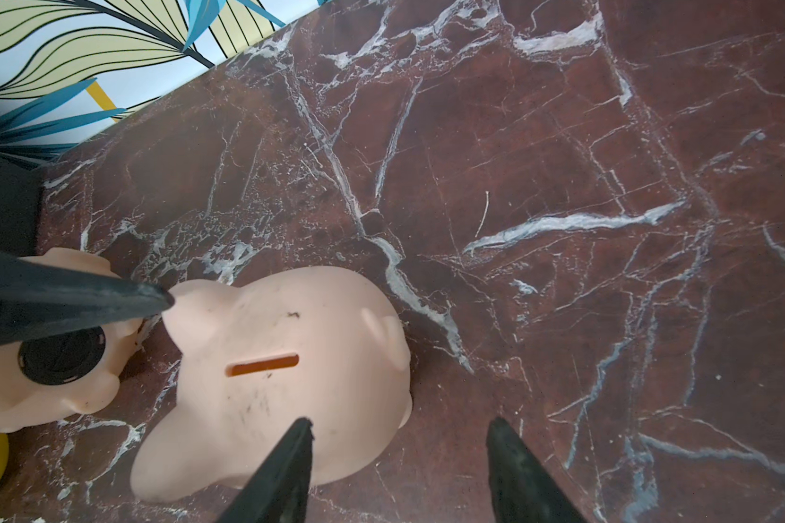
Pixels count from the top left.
<question>In the gripper frame, how far must I translate up or down so I'm aligned with the peach piggy bank located at (292,346)?</question>
<answer>0.001m up</answer>
<question>Estimate the camera's range to the peach piggy bank located at (292,346).</question>
<answer>About 0.126m</answer>
<question>The peach piggy bank located at (292,346), left or right of the fingertips, and how much?</question>
<answer>0.042m left</answer>
